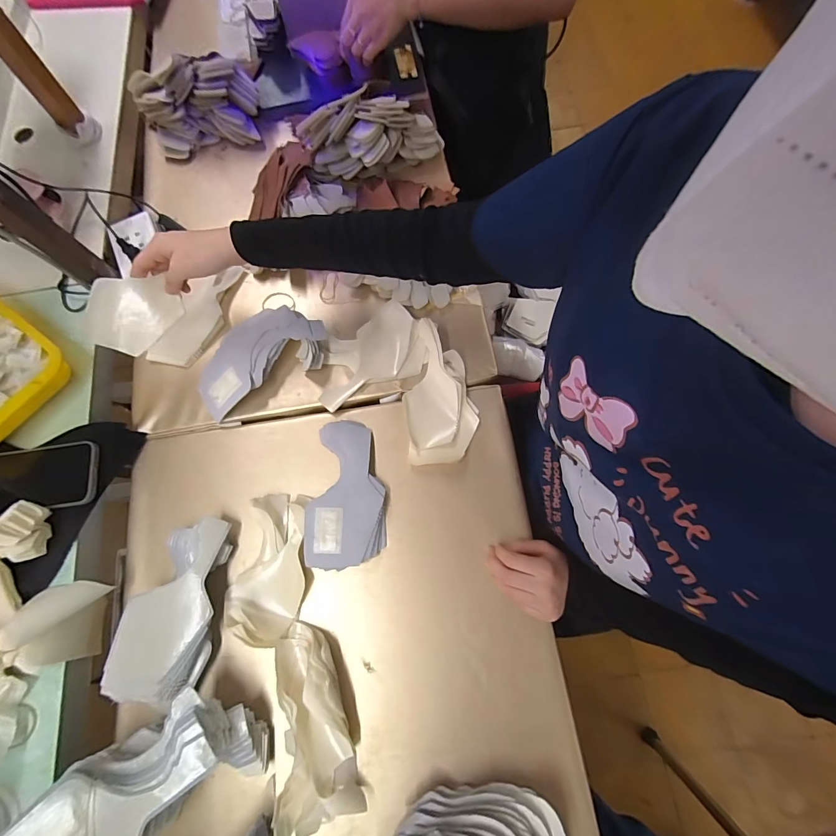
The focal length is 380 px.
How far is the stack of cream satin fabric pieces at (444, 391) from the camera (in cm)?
52.3
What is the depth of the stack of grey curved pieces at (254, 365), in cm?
53.9
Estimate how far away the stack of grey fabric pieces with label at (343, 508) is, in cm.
49.8
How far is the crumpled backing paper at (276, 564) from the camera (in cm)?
47.1
